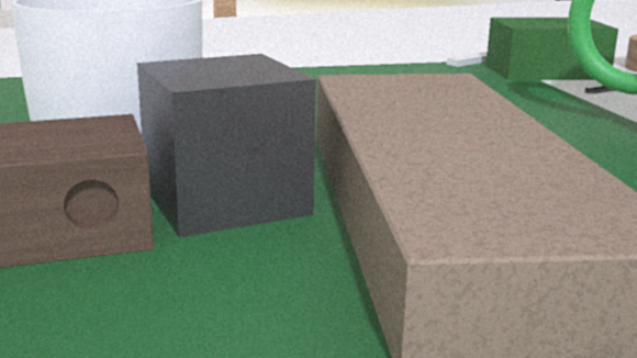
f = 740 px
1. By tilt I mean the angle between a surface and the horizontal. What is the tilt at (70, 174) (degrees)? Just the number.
90
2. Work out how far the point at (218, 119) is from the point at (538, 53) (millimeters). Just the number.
282
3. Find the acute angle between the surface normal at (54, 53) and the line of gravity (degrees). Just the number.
88
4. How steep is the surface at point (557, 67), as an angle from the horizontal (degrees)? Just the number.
90
